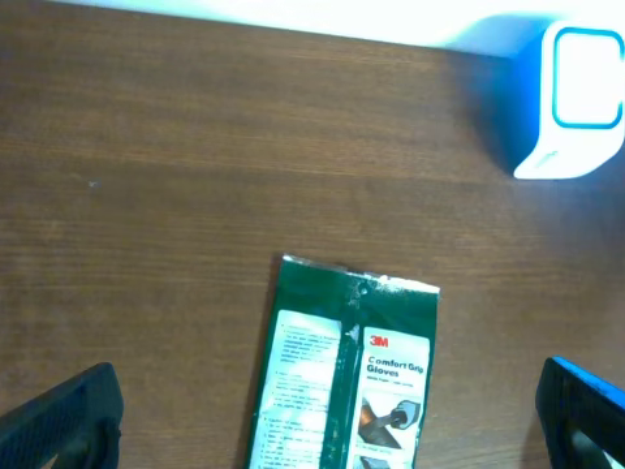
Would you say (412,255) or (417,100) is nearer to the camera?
(412,255)

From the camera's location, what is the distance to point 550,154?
1.211ft

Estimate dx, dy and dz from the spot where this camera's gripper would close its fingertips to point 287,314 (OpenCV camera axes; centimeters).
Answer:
(-2.3, 3.0, 24.3)

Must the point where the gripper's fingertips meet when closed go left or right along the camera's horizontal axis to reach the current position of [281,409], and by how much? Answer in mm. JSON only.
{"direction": "left", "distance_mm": 26}

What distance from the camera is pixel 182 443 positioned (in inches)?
12.18

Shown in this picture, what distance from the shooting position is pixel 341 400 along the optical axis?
0.324 m

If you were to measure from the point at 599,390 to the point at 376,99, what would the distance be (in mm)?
373

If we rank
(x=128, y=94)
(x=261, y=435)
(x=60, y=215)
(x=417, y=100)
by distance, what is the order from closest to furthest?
(x=261, y=435), (x=60, y=215), (x=128, y=94), (x=417, y=100)

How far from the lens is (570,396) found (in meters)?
0.081

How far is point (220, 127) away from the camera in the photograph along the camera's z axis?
37.8 cm

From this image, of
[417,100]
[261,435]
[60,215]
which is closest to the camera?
[261,435]

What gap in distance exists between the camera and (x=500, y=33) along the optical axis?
41.6cm

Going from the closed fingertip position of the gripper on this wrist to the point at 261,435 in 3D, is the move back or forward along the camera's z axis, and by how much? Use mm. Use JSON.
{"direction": "forward", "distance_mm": 216}

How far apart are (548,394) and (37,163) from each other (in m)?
0.386

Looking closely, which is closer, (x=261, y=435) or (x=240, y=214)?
(x=261, y=435)

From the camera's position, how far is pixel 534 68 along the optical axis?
36.4 cm

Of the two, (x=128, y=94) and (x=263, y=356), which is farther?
(x=128, y=94)

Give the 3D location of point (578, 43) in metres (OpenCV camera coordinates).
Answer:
(0.232, -0.167, 0.355)

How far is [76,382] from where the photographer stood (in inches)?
3.25

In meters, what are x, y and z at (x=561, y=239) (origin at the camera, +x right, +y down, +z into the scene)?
(0.245, 0.004, 0.402)

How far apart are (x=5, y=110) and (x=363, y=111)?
305mm

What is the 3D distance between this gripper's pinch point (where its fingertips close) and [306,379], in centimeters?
24.3

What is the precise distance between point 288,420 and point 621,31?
0.436 m

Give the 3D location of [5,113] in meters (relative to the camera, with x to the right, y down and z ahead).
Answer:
(-0.250, -0.098, 0.353)

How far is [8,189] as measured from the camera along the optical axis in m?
0.338

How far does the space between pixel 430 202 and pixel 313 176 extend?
4.41 inches

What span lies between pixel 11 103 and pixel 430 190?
1.203 feet
